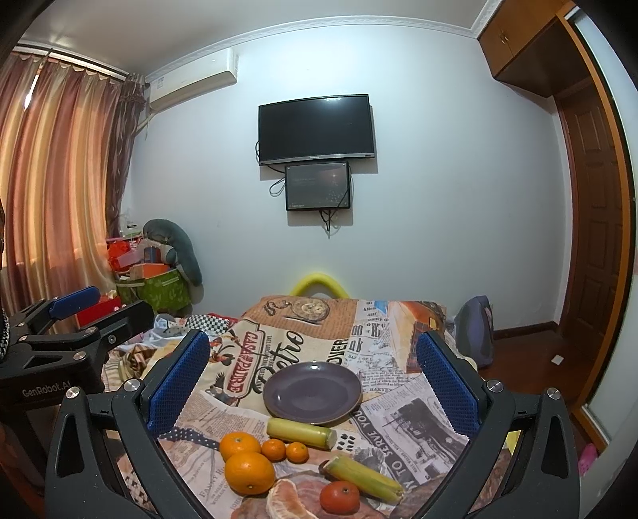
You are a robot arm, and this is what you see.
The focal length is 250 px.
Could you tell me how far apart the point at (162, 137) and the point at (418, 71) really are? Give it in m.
2.07
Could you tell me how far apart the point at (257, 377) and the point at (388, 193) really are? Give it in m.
1.30
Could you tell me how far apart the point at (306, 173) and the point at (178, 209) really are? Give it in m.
1.04
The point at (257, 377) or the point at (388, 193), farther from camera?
point at (388, 193)
